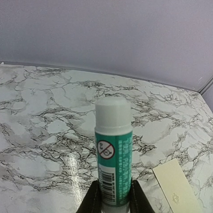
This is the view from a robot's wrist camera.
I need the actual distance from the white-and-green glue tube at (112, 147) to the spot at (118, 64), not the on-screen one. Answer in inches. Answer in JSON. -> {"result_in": 21.9}
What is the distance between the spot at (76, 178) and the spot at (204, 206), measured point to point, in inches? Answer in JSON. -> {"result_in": 16.1}
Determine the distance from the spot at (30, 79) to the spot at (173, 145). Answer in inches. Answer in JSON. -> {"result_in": 20.4}
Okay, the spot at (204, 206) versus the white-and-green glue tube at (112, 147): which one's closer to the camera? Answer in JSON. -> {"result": "white-and-green glue tube at (112, 147)"}
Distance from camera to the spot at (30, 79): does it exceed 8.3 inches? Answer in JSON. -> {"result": true}
